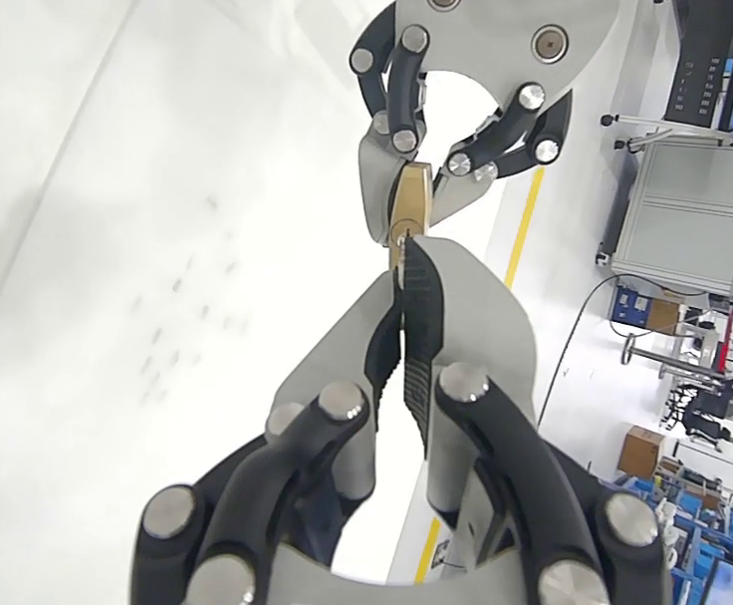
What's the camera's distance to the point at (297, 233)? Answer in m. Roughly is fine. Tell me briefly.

0.3 m or so.

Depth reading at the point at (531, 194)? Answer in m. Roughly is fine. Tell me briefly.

Depth: 2.1 m.

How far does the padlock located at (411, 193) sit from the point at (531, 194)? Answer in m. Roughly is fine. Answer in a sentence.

They're about 2.1 m apart.

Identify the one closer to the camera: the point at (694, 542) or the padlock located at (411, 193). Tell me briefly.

Looks like the padlock located at (411, 193).

